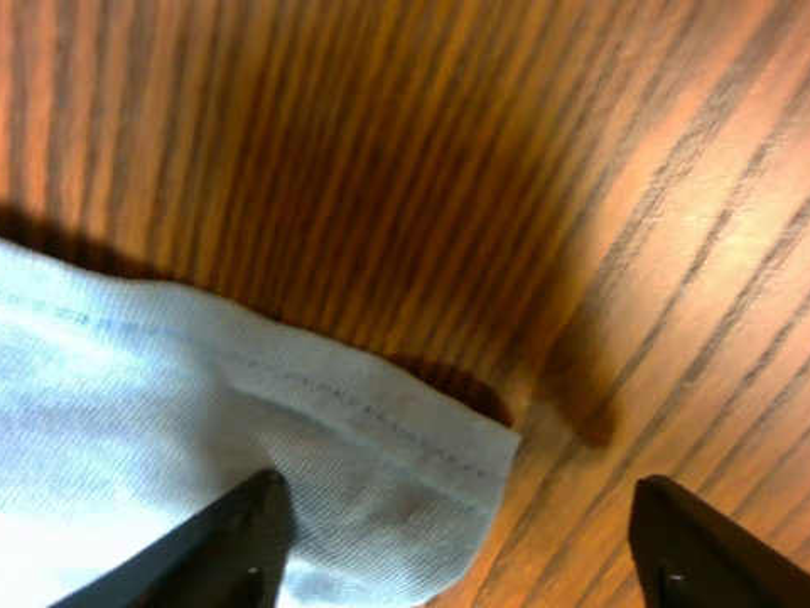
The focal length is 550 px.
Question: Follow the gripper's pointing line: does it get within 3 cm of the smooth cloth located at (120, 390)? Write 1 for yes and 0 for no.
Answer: 0

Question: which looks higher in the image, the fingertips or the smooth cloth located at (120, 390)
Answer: the smooth cloth located at (120, 390)

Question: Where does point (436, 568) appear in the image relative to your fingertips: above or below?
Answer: below

